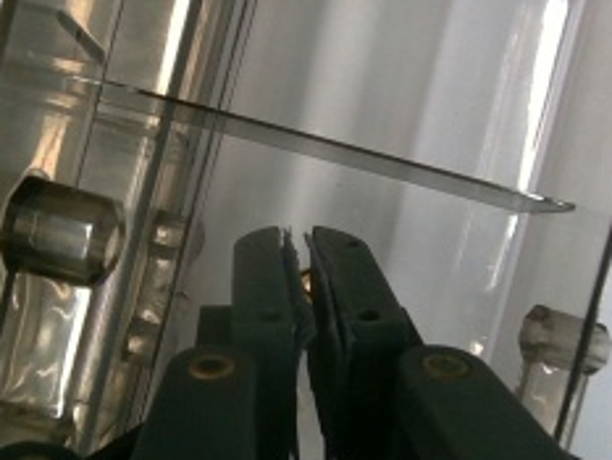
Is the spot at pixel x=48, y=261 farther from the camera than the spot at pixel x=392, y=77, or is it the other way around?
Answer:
spot at pixel x=392, y=77
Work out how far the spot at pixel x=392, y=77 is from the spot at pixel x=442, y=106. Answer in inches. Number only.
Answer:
0.6
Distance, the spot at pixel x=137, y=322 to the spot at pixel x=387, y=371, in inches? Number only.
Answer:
3.1
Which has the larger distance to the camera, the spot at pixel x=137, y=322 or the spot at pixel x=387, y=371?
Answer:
spot at pixel x=137, y=322
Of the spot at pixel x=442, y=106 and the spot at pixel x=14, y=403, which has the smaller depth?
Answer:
spot at pixel x=14, y=403
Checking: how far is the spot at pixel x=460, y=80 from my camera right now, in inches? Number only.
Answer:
6.0
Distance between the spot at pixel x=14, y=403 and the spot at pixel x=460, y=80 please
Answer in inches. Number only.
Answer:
5.2
